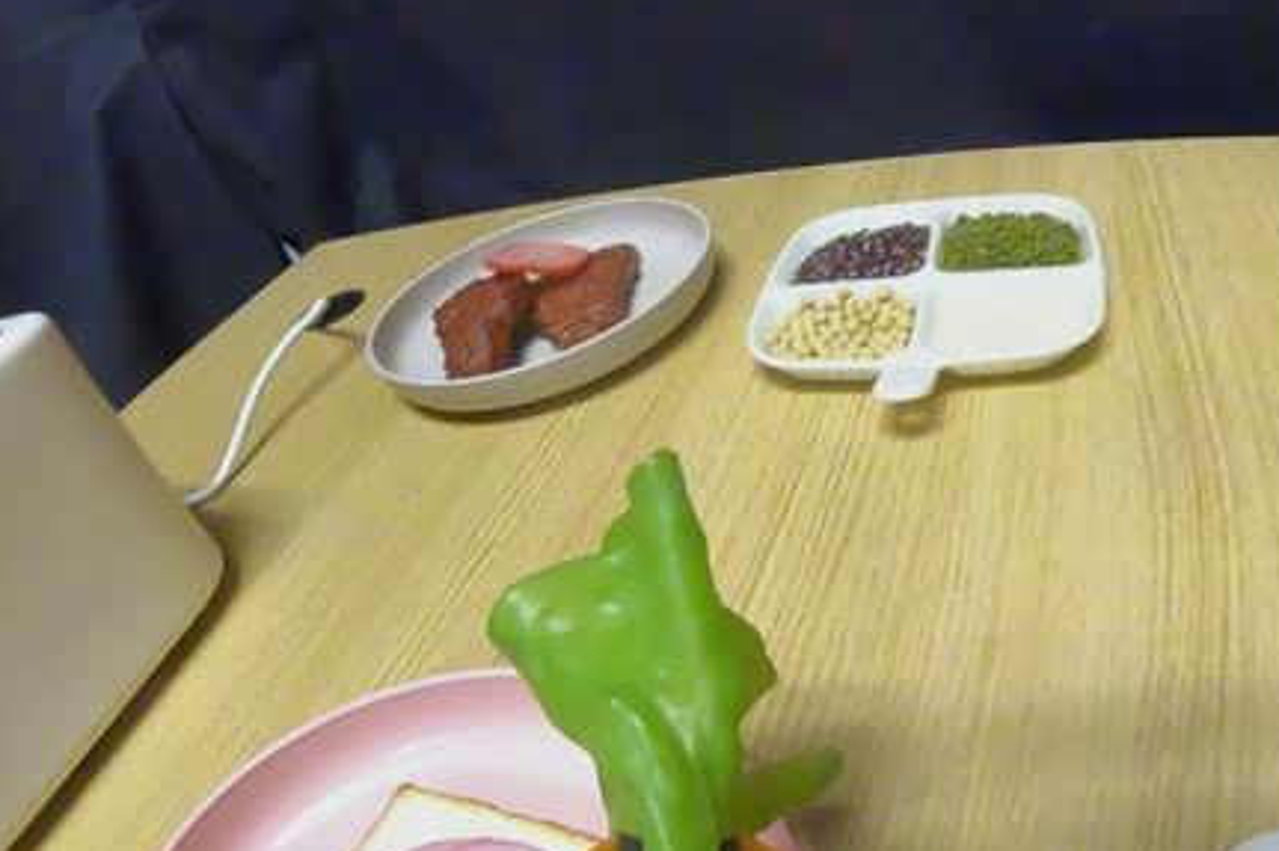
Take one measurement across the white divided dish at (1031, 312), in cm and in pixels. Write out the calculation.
Real span ~ 16.1 cm
Edge pixels: (752, 317), (1104, 283)
Span in pixels = sqrt((1104 - 752)**2 + (317 - 283)**2) = 354 px
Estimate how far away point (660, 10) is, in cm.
68.9
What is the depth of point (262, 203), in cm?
102.6
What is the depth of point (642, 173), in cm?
81.9
